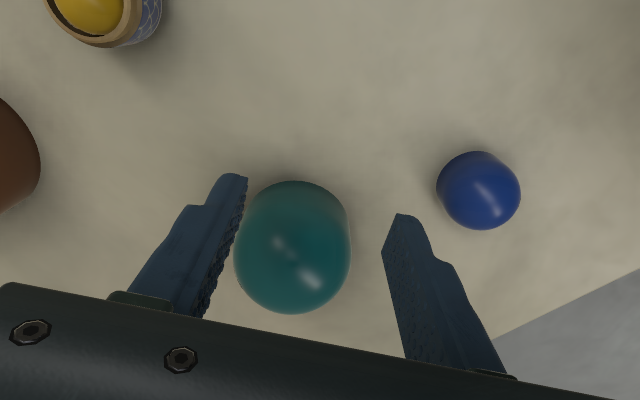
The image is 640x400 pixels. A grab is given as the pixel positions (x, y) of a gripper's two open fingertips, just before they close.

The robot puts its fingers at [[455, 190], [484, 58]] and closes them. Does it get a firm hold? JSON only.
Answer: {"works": false, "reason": "finger_hits_object"}

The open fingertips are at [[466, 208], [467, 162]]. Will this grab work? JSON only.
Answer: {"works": false, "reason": "too_narrow"}

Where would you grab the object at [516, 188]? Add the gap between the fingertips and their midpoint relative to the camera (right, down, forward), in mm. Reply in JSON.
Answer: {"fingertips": [[429, 217], [519, 151]], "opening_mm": 65, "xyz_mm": [93, -8, 233]}

